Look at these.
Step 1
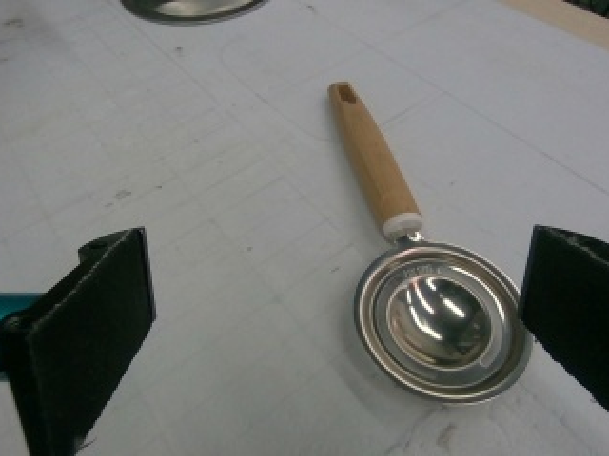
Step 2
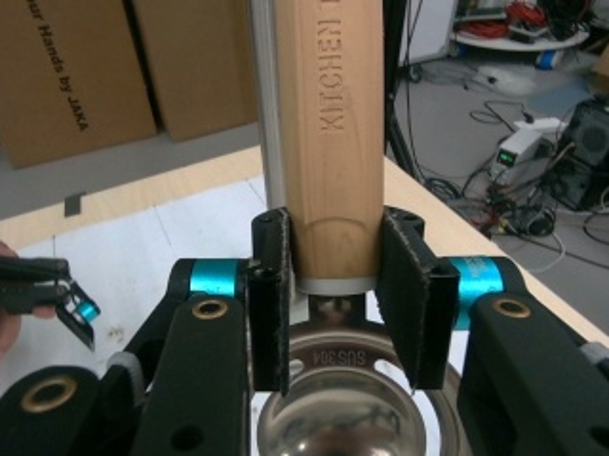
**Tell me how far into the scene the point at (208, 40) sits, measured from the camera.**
approximately 168.8cm

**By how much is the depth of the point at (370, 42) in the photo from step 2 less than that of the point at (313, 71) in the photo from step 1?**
20.2cm

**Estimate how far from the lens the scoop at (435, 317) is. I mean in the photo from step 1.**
approximately 18.1cm

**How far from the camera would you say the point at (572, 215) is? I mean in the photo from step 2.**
approximately 150.7cm

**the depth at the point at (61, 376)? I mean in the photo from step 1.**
approximately 6.0cm

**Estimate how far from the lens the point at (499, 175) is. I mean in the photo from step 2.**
approximately 158.0cm

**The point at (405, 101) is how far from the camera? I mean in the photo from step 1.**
approximately 27.3cm

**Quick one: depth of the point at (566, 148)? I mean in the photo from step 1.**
approximately 24.8cm

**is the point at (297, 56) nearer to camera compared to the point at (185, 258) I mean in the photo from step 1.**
no

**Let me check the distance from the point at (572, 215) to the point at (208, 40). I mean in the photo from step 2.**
approximately 154.9cm

